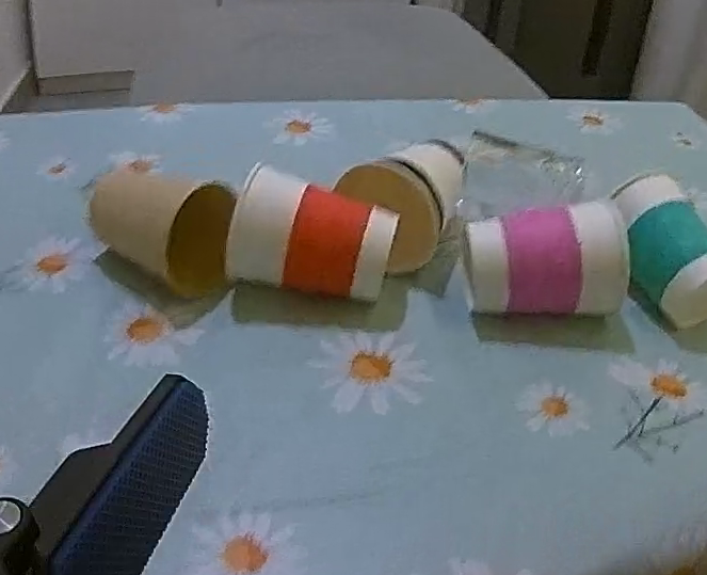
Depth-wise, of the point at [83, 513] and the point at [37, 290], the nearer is the point at [83, 513].
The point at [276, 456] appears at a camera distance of 317 millimetres.
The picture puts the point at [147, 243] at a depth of 371 millimetres.
